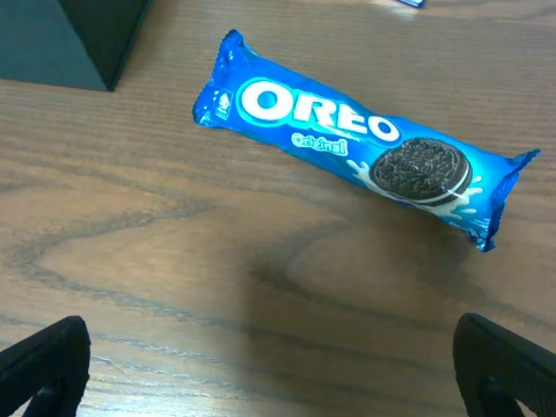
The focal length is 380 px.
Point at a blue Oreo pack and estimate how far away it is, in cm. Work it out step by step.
Location: (363, 138)
Opposite edges: (213, 67), (506, 198)
Size in pixels = √((506 - 213)² + (198 - 67)²) = 321 px
True size ≈ 17.0 cm
Depth = focal length · true size / size in pixels = 380 · 17.0 / 321 = 20.1 cm
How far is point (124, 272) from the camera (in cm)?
20.6
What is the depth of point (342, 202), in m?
0.223
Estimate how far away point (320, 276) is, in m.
0.206
